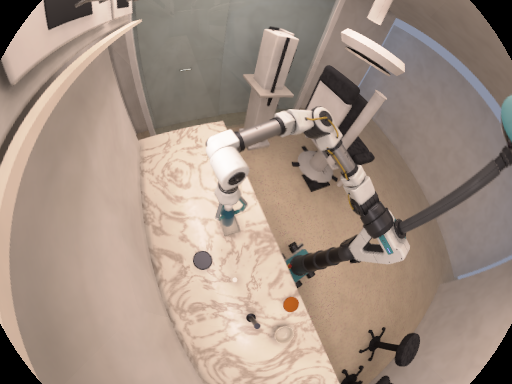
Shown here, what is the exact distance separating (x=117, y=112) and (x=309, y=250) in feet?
7.363

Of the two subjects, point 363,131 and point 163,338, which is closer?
point 163,338

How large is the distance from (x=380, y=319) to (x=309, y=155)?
9.334ft

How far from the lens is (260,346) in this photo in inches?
27.28

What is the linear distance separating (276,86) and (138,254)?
198.6 cm

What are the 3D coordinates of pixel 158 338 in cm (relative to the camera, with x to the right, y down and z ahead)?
(-40.7, 61.2, 45.6)

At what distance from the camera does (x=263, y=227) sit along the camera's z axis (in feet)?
3.424

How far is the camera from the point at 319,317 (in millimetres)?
1564

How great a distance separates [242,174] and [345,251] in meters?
0.759

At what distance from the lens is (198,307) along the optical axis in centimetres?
75.2

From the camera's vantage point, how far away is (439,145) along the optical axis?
94.51 inches

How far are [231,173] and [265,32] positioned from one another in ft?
5.991

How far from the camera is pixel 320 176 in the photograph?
2.483m

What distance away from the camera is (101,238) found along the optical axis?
402 millimetres

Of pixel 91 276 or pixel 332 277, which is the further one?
pixel 332 277

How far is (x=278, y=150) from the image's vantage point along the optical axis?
8.611ft

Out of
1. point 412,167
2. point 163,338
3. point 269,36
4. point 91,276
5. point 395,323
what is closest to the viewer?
point 91,276

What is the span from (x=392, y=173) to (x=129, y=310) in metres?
4.530

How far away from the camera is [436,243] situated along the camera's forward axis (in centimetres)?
244.4

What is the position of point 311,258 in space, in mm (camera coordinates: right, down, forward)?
(401, 480, 1146)

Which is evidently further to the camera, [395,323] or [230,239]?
[395,323]

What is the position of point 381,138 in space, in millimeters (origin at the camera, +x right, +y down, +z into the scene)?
(3417, -1457, 3704)

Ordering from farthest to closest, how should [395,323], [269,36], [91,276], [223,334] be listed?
1. [395,323]
2. [269,36]
3. [223,334]
4. [91,276]
